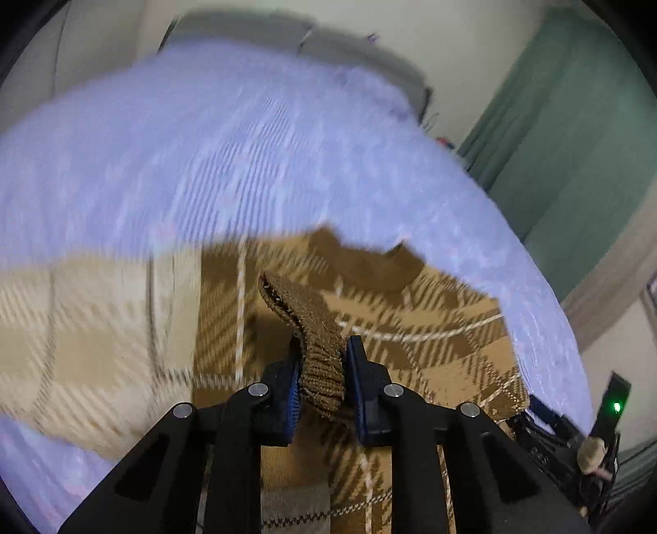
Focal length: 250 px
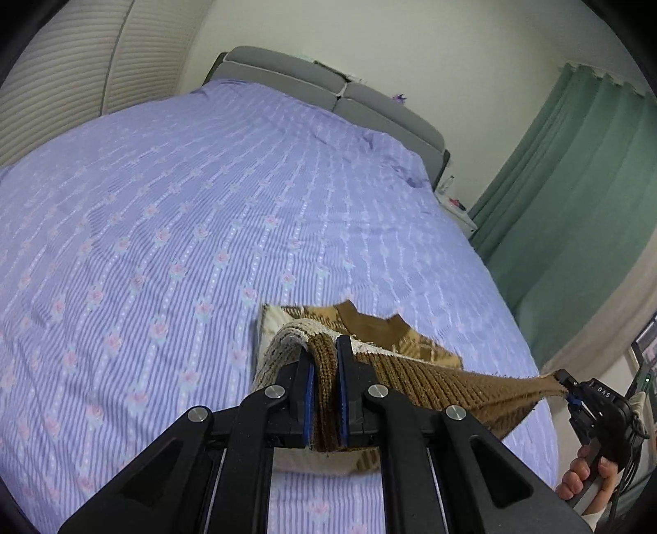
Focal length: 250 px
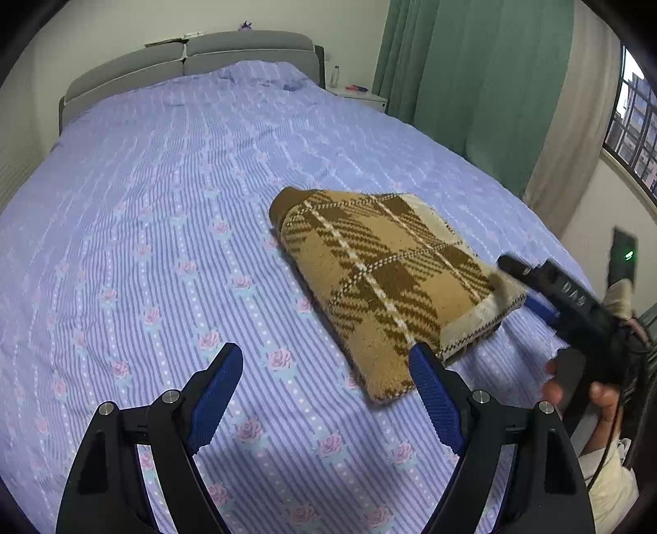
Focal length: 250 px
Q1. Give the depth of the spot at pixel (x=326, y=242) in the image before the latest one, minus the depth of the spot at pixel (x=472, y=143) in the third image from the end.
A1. -116.5 centimetres

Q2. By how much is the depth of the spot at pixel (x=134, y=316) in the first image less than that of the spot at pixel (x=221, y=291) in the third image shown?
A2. 10.0 centimetres

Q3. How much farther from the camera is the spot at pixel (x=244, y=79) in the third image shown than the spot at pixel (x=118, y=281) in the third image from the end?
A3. 71.5 centimetres

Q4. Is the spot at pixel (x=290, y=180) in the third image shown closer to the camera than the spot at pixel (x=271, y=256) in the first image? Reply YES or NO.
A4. NO

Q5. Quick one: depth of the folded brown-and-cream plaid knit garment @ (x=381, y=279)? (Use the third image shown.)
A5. 18.9 centimetres

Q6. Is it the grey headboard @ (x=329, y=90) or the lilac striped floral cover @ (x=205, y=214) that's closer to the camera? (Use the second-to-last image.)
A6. The lilac striped floral cover

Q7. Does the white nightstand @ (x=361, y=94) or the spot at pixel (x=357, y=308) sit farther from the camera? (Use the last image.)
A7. The white nightstand @ (x=361, y=94)

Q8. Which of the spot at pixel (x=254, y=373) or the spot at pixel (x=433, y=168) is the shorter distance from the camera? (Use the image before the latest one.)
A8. The spot at pixel (x=254, y=373)

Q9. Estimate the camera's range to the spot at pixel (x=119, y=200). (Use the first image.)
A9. 17.7 centimetres

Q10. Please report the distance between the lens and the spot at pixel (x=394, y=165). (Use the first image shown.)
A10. 45.5 centimetres

